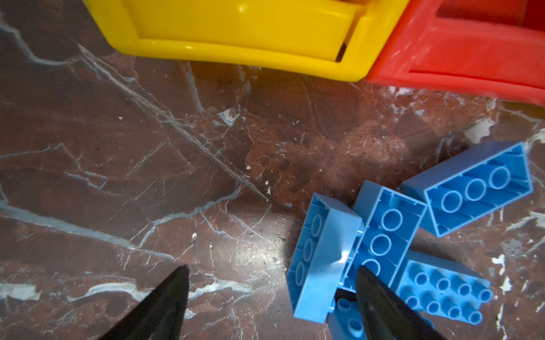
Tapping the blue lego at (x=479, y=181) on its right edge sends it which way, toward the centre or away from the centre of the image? Toward the centre
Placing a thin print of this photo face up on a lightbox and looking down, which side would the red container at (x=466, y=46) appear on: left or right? Right
